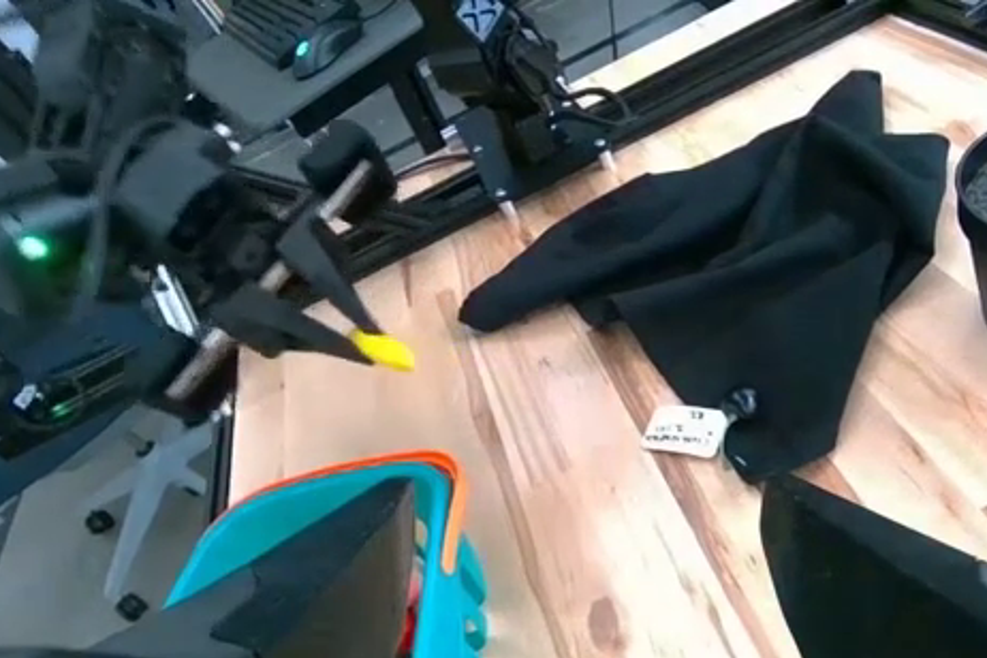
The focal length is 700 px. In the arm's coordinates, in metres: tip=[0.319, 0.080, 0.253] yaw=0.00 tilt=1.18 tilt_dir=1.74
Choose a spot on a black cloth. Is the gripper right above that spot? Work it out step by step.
Black cloth: pixel (753, 253)
Where the gripper would land: below the image
Error right in the image ≈ 0.064 m
Error up in the image ≈ 0.341 m
Image right, in the arm's axes = (cos(yaw), sin(yaw)) = (cos(0.00), sin(0.00)) = (1.000, 0.000)
Image up, in the arm's axes = (-sin(yaw), cos(yaw)) = (0.000, 1.000)
Move = error right × image right + error up × image up = 0.064 × (1.000, 0.000) + 0.341 × (0.000, 1.000) = (0.064, 0.341) m
Goal = tip + move = (0.319, 0.080) + (0.064, 0.341) = (0.383, 0.421) m
Distance to move = √(0.064² + 0.341²) = 0.347 m
Lined up (within 0.02 m)? 0.347 ≥ 0.02, so no
